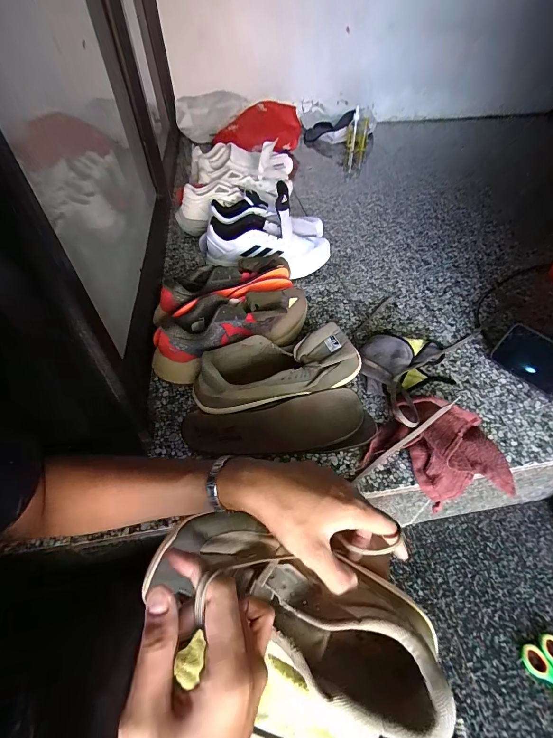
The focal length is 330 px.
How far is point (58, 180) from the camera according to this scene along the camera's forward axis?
3.061 feet

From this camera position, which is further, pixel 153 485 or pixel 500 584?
pixel 500 584

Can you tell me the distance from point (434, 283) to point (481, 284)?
110 mm

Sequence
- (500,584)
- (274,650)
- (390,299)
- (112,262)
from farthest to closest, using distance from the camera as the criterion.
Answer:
(112,262) → (390,299) → (500,584) → (274,650)

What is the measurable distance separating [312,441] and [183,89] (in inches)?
82.46

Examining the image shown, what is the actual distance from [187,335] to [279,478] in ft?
1.00

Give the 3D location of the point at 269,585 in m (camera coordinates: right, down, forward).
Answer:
(-0.006, 0.195, 0.296)

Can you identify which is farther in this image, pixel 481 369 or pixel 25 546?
pixel 481 369

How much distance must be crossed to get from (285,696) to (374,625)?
141 millimetres

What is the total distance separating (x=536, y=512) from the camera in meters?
0.60

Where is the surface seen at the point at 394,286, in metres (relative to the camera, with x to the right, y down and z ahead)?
(0.278, -0.194, 0.778)

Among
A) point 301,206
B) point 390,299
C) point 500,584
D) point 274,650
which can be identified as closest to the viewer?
point 274,650

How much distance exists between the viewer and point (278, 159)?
115.1 centimetres

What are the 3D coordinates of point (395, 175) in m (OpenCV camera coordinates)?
(0.443, -0.721, 1.228)

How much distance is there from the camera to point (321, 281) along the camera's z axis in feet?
2.62

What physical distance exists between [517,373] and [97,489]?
0.66 m

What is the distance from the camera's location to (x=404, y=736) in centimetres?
24.9

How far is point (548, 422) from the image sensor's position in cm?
52.3

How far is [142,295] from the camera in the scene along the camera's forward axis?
804 millimetres

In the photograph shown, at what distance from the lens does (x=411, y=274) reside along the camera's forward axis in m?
0.81

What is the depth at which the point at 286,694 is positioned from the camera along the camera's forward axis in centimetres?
32.6

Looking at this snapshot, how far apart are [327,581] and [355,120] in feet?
5.74

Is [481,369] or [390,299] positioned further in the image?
[390,299]
